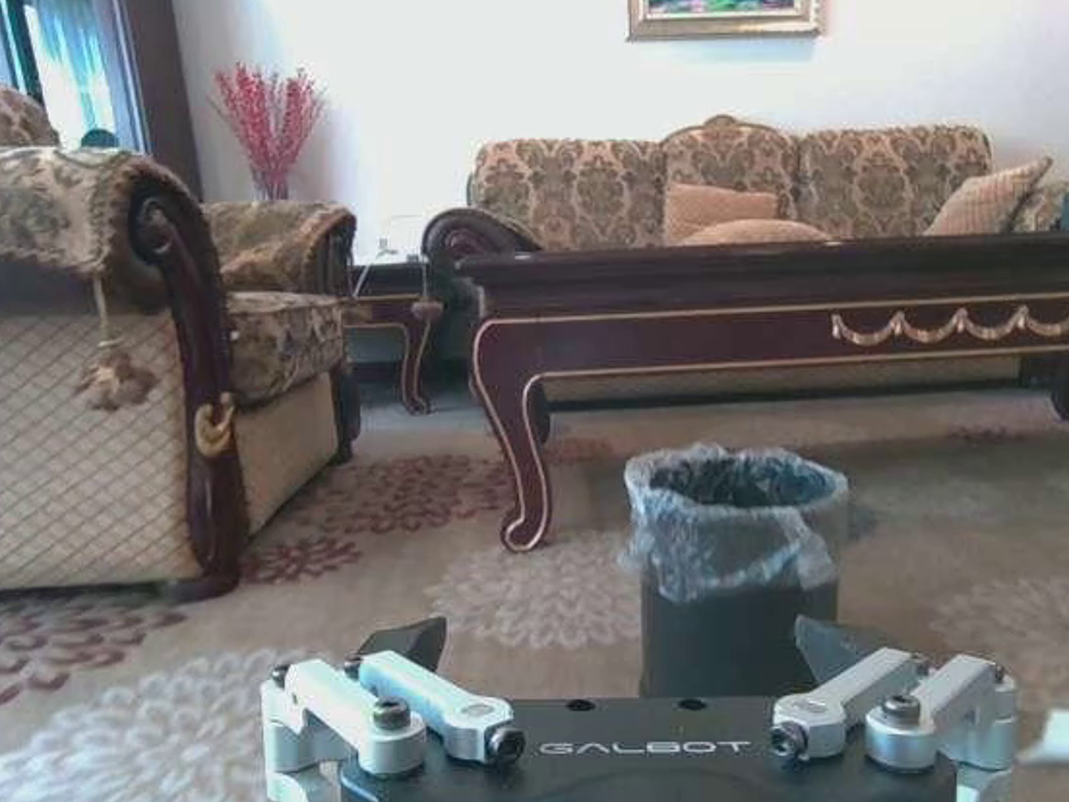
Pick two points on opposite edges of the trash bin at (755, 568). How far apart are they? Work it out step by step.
True size ≈ 19.7 cm
Opposite edges: (640, 571), (835, 567)
Size in pixels = √((835 − 640)² + (571 − 567)²) = 195 px
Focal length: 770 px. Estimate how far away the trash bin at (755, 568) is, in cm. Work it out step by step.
Depth = focal length × true size ÷ size in pixels = 770 × 19.7 ÷ 195 = 77.8 cm
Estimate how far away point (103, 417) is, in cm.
109.5
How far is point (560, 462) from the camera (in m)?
1.95
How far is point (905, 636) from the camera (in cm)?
101.0
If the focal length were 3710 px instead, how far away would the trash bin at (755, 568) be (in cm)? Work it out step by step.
Depth = focal length × true size ÷ size in pixels = 3710 × 19.7 ÷ 195 = 374.8 cm
